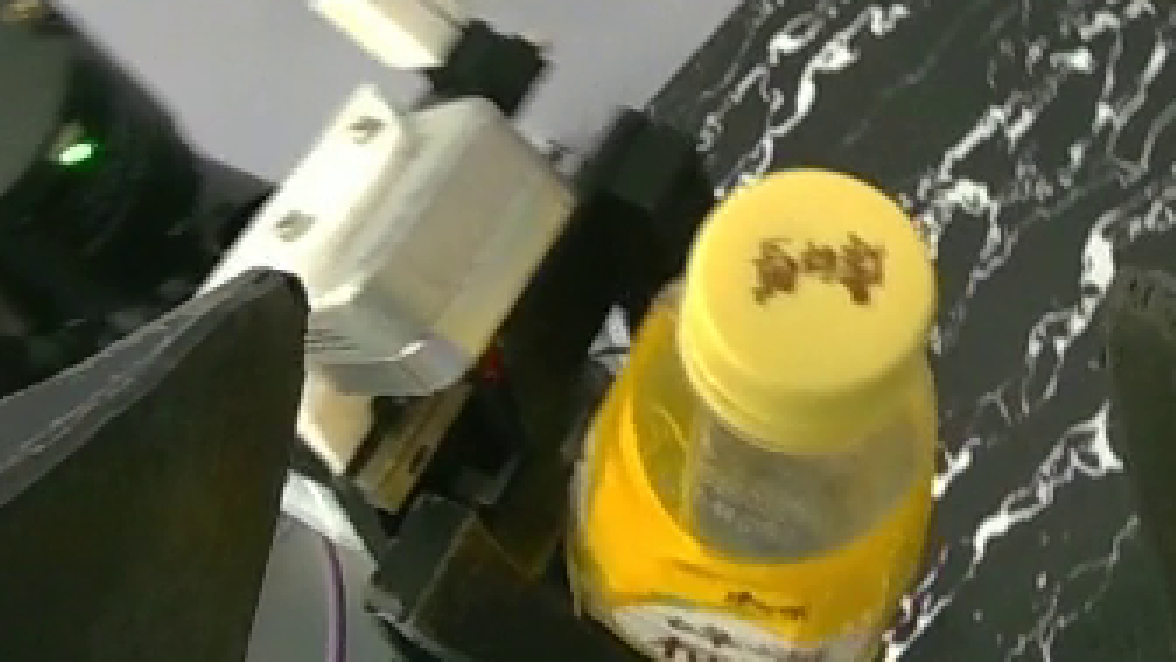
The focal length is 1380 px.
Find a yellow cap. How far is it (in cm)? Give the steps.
Pixel: (810, 288)
Edges: (760, 442), (849, 177)
Size in the image = sqrt((849 - 760)^2 + (442 - 177)^2) = 280 px
Physical size ≈ 3.5 cm
Distance from the camera = focal length * physical size / size in the image = 1380 * 3.5 / 280 = 17.2 cm
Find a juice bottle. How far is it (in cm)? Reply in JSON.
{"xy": [764, 432], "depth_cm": 17.4}
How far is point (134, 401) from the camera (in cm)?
10.4
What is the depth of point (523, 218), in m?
0.21
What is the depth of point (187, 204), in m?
0.28
